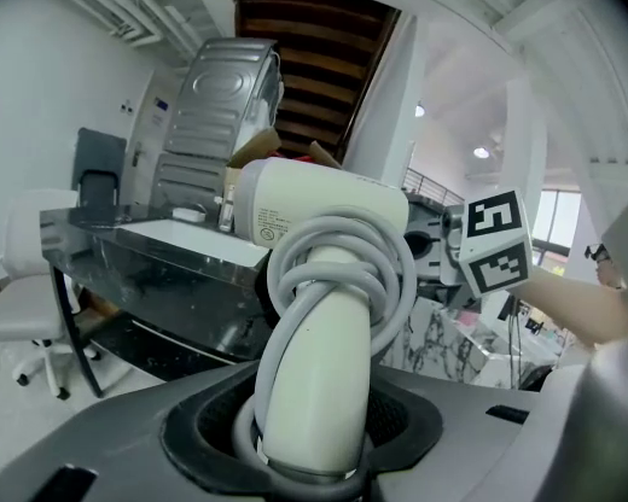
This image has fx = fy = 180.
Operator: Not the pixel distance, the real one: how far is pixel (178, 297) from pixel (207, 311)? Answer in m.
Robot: Estimated: 0.060m.
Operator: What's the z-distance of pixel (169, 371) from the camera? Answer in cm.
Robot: It's 45.4cm away.
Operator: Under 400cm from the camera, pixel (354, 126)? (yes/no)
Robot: Yes.
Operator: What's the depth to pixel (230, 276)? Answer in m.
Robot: Its depth is about 0.279m.
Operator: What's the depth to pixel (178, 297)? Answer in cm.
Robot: It's roughly 26.1cm from the lens.
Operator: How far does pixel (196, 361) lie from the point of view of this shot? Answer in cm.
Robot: Roughly 54.2cm from the viewpoint.
